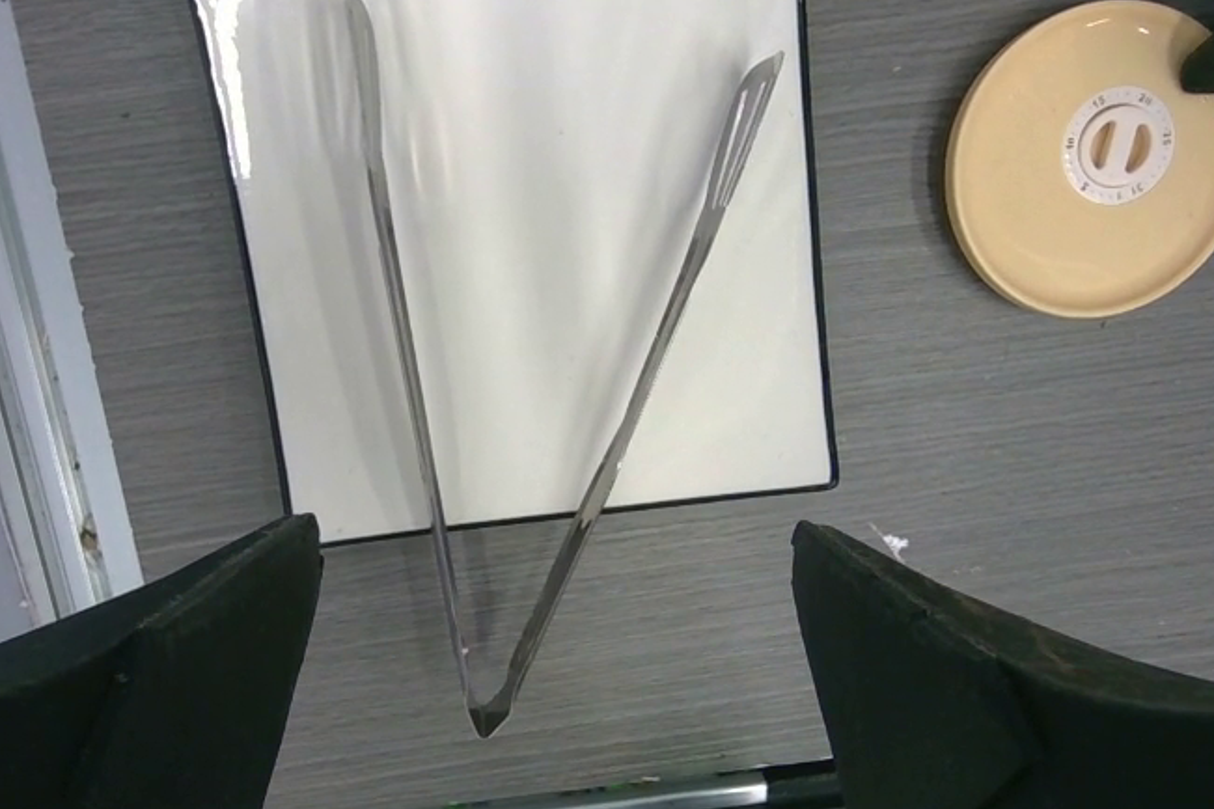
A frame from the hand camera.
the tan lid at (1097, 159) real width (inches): 4.2
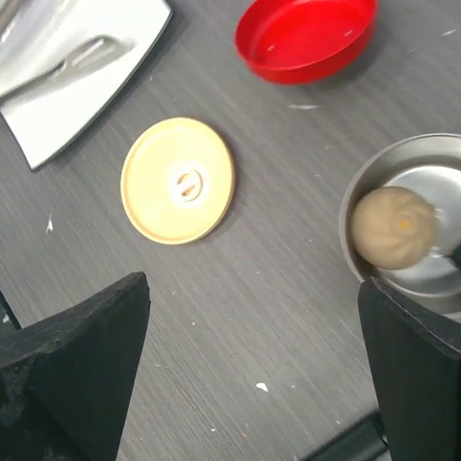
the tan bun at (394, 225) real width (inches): 2.3
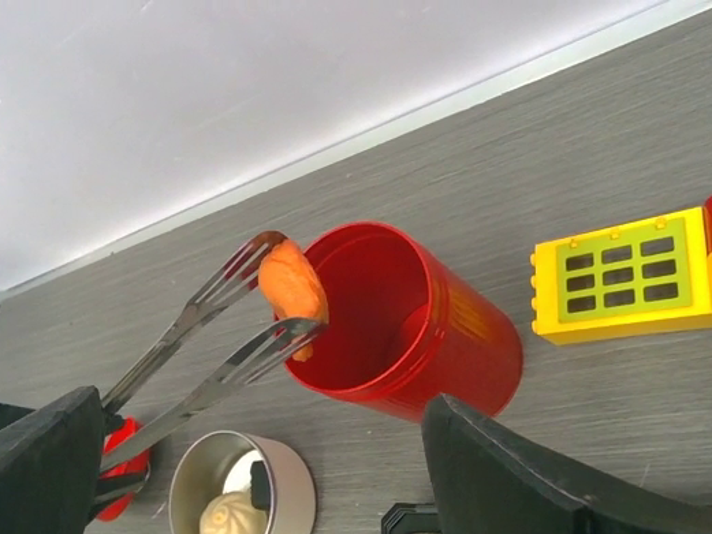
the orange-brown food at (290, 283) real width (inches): 1.0
